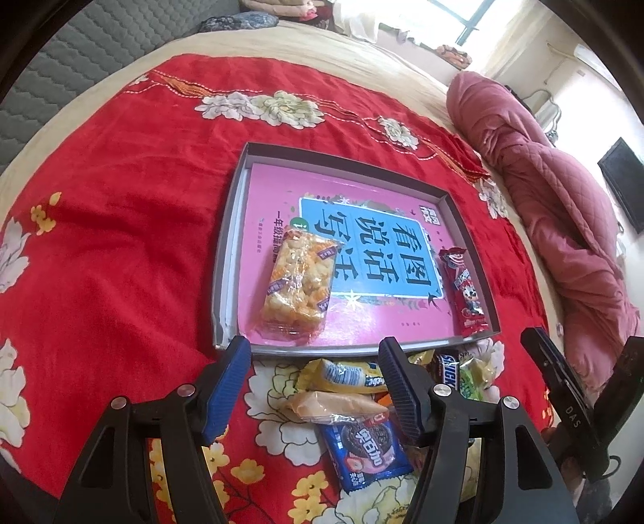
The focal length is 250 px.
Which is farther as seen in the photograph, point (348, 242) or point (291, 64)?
point (291, 64)

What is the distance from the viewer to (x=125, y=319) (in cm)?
13.9

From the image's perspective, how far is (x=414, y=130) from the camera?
44.8cm

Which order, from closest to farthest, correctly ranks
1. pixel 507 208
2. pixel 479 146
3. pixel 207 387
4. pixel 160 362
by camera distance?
pixel 207 387, pixel 160 362, pixel 507 208, pixel 479 146

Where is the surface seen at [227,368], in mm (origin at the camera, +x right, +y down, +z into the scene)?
(-34, 35, 86)

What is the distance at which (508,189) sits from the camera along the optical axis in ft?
1.898

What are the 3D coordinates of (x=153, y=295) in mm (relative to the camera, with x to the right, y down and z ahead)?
(-130, 15, 167)

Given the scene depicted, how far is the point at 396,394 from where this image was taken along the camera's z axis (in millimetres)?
87

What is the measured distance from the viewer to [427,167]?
0.394 meters

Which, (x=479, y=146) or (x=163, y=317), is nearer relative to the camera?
(x=163, y=317)

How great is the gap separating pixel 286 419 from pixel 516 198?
81.1 centimetres

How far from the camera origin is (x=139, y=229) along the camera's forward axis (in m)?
0.185

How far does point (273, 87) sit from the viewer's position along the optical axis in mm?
362

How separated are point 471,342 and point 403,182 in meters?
0.229

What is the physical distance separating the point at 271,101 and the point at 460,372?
18.58 inches

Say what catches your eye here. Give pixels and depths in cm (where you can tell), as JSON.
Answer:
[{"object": "clear-wrapped rice-crisp bar", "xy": [298, 282]}, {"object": "yellow wafer packet", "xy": [346, 373], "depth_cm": 16.8}, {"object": "red wafer stick", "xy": [463, 292], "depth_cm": 24.9}, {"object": "blue Oreo packet", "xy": [368, 453], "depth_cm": 14.9}, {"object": "box lid", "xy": [362, 314], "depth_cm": 22.0}]

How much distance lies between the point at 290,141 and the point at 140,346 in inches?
11.80

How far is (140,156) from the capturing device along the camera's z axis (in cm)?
20.6
